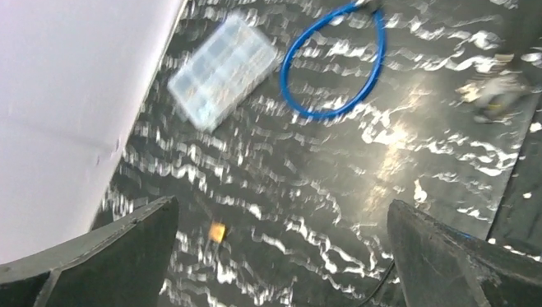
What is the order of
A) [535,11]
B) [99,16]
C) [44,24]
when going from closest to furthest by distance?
[535,11], [44,24], [99,16]

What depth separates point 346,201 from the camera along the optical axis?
1.849ft

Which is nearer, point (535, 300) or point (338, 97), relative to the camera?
point (535, 300)

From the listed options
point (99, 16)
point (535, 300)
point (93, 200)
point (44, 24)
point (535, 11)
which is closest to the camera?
point (535, 300)

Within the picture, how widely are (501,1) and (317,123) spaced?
0.338 m

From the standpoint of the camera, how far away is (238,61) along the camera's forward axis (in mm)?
674

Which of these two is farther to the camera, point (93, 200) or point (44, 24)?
point (93, 200)

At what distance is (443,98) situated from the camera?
0.534 meters

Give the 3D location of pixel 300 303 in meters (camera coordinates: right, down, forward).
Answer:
(0.048, 0.239, 0.559)

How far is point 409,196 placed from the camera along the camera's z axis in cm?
52.5

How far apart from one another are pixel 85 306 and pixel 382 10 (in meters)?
0.639

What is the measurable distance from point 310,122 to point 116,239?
21.21 inches

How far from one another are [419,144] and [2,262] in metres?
0.775

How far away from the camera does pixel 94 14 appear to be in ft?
2.214

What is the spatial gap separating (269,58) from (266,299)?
42.3 centimetres

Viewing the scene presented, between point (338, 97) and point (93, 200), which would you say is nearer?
point (338, 97)

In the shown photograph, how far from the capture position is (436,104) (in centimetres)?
53.7

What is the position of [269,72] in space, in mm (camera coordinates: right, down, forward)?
(-2, -150, 671)

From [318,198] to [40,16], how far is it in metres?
0.550

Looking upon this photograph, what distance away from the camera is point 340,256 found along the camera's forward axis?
0.549m

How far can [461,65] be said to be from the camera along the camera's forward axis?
53.3 centimetres

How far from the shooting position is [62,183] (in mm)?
727

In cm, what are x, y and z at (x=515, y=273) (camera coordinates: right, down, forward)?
(5.0, 2.4, 6.9)
